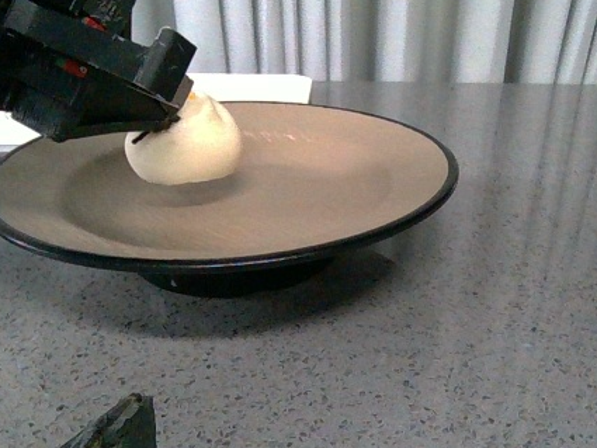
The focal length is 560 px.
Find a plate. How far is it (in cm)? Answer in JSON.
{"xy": [329, 181], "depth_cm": 32.1}
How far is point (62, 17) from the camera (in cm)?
20.7
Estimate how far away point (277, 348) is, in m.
0.223
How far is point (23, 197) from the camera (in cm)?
24.6
